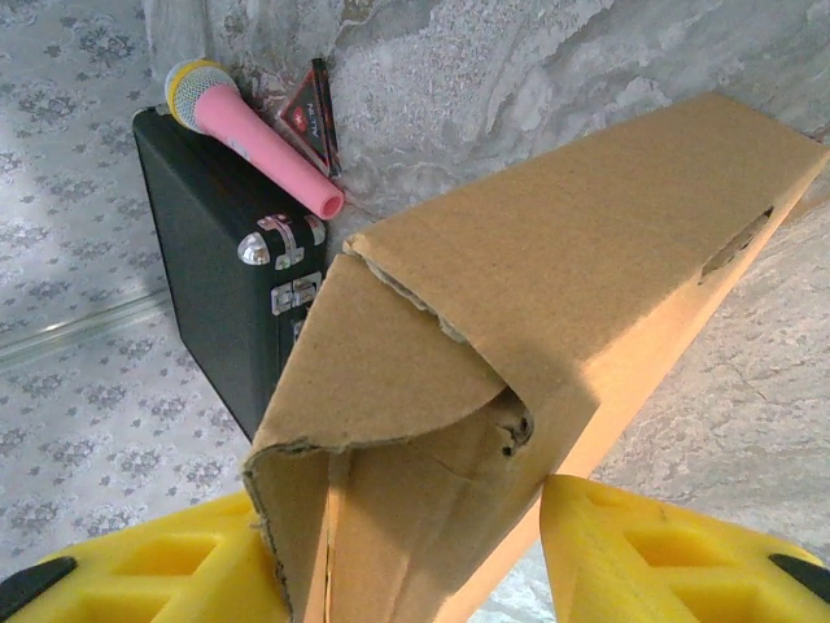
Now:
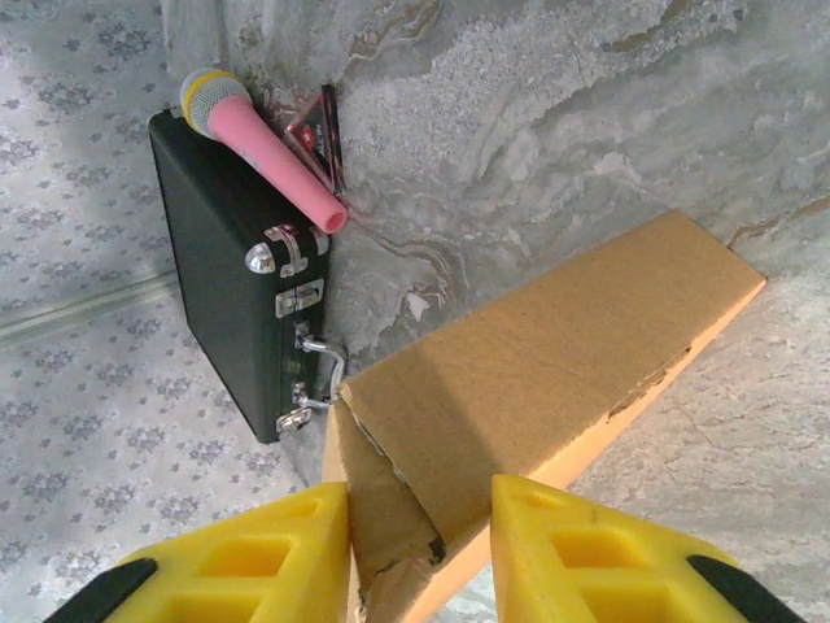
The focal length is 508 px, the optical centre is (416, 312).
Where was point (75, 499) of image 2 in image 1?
[67, 529]
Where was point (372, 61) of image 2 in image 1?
[365, 25]
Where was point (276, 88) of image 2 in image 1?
[265, 74]
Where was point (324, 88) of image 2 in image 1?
[315, 63]
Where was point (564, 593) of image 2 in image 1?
on the gripper
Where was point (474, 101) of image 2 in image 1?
[477, 49]
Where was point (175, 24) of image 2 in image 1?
[158, 24]
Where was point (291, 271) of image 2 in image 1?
[286, 263]
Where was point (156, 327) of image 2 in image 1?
[148, 347]
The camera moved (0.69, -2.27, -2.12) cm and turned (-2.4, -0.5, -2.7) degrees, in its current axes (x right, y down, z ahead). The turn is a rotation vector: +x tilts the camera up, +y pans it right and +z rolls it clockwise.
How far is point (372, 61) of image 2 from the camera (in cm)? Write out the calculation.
Match in image 1: (365, 25)
Lens distortion: small
Without the rotation = (365, 25) rotated by (2.4, 0.5, 2.7) degrees = (383, -6)
Parallax in y = -6 - 61 = -67 px
Pixels from centre = -6 - 312 = -318 px
Depth = (focal length * move down - pixels from centre * move ahead) / parallax = (508 * (-2.27) - (-318) * (-2.12)) / (-67) = (-1153.16 - 674.16) / (-67) = -1827.32 / (-67) = 27.3 cm
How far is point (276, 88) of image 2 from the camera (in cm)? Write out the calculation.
Match in image 1: (265, 74)
Lens distortion: small
Without the rotation = (265, 74) rotated by (2.4, 0.5, 2.7) degrees = (279, 41)
Parallax in y = 41 - 88 = -47 px
Pixels from centre = 41 - 312 = -271 px
Depth = (focal length * move down - pixels from centre * move ahead) / parallax = (508 * (-2.27) - (-271) * (-2.12)) / (-47) = (-1153.16 - 574.52) / (-47) = -1727.68 / (-47) = 36.8 cm
